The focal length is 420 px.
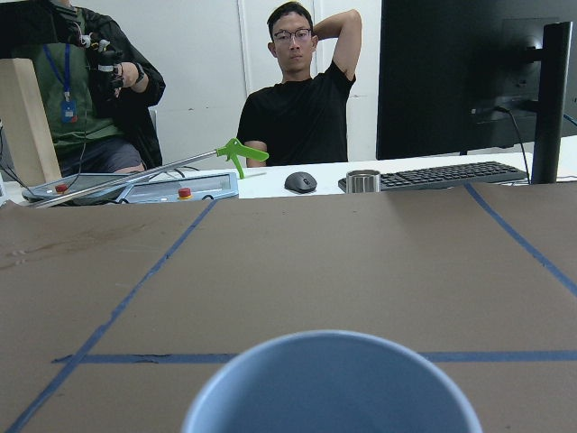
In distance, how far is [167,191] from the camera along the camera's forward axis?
1.055 m

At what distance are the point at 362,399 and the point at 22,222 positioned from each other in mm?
670

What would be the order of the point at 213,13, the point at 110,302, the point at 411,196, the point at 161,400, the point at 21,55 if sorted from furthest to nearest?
1. the point at 213,13
2. the point at 21,55
3. the point at 411,196
4. the point at 110,302
5. the point at 161,400

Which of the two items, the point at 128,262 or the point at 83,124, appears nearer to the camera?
the point at 128,262

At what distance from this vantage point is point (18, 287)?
441mm

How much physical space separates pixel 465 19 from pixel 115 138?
140.5 cm

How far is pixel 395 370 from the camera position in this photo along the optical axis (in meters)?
0.146

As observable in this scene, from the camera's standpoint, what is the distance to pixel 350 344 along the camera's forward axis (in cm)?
15.5

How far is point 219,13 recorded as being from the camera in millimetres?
2378

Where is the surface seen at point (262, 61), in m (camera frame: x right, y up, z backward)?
(-0.157, 0.898, -2.443)

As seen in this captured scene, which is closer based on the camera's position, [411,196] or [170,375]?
[170,375]

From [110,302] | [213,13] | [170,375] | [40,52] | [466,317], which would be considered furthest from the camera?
[213,13]

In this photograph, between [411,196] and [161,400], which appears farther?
[411,196]

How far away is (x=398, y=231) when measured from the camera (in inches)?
19.97

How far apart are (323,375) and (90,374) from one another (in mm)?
214

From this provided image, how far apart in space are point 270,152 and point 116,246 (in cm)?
106.5

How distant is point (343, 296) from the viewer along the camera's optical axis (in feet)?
1.226

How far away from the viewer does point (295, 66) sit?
148.6 centimetres

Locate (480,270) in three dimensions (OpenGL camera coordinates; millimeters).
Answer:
(183, -53, -399)

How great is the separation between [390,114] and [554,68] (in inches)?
10.25

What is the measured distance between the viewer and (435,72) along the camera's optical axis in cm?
68.5

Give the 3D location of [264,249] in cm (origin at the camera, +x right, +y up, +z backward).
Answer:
(-2.9, -4.0, -48.5)

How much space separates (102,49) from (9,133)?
0.401 m
